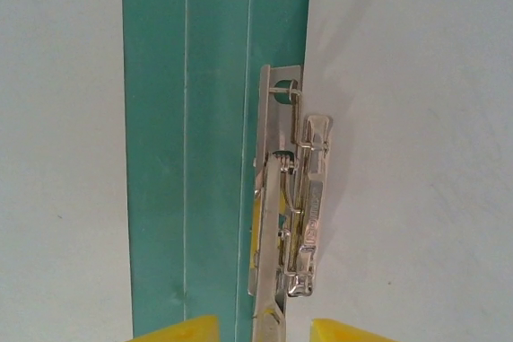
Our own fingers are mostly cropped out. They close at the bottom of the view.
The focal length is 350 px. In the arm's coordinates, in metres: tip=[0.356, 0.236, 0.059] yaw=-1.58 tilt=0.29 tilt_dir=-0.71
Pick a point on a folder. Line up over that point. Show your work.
Folder: pixel (183, 160)
Going straight down, the gripper lands at: (246, 274)
Error right in the image ≈ -0.020 m
Error up in the image ≈ 0.043 m
Image right, in the arm's axes = (cos(yaw), sin(yaw)) = (cos(-1.58), sin(-1.58)) = (-0.009, -1.000)
Image up, in the arm's axes = (-sin(yaw), cos(yaw)) = (1.000, -0.009)
Move = error right × image right + error up × image up = -0.020 × (-0.009, -1.000) + 0.043 × (1.000, -0.009) = (0.043, 0.020) m
New position = tip + move = (0.356, 0.236) + (0.043, 0.020) = (0.399, 0.256) m
Distance to move = √(0.043² + 0.020²) = 0.047 m
Lined up to begin with (within 0.02 m)? 0.047 ≥ 0.02, so no
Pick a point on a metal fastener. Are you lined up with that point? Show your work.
Metal fastener: pixel (286, 223)
Going straight down, the gripper lands at: (246, 274)
Error right in the image ≈ 0.015 m
Error up in the image ≈ 0.019 m
Image right, in the arm's axes = (cos(yaw), sin(yaw)) = (cos(-1.58), sin(-1.58)) = (-0.009, -1.000)
Image up, in the arm's axes = (-sin(yaw), cos(yaw)) = (1.000, -0.009)
Move = error right × image right + error up × image up = 0.015 × (-0.009, -1.000) + 0.019 × (1.000, -0.009) = (0.019, -0.015) m
New position = tip + move = (0.356, 0.236) + (0.019, -0.015) = (0.375, 0.221) m
Distance to move = √(0.019² + (-0.015)²) = 0.024 m
Lined up (within 0.02 m)? 0.024 ≥ 0.02, so no
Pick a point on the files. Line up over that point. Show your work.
Files: pixel (425, 160)
Going straight down, the gripper lands at: (246, 274)
Error right in the image ≈ 0.073 m
Error up in the image ≈ 0.041 m
Image right, in the arm's axes = (cos(yaw), sin(yaw)) = (cos(-1.58), sin(-1.58)) = (-0.009, -1.000)
Image up, in the arm's axes = (-sin(yaw), cos(yaw)) = (1.000, -0.009)
Move = error right × image right + error up × image up = 0.073 × (-0.009, -1.000) + 0.041 × (1.000, -0.009) = (0.040, -0.073) m
New position = tip + move = (0.356, 0.236) + (0.040, -0.073) = (0.396, 0.163) m
Distance to move = √(0.040² + (-0.073)²) = 0.083 m
Lined up to begin with (within 0.02 m)? 0.083 ≥ 0.02, so no
